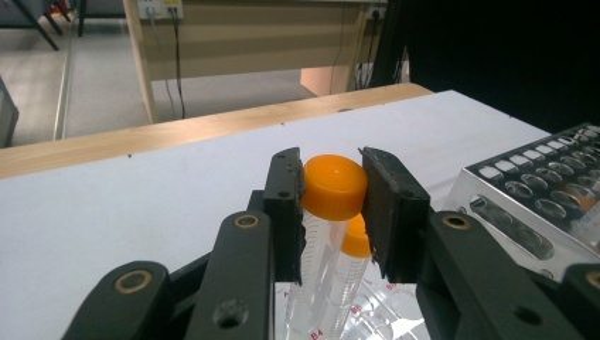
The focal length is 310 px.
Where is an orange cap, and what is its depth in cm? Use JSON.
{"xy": [334, 174], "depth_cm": 10.2}
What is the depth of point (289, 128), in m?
0.430
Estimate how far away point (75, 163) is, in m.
0.356
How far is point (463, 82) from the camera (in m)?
1.244
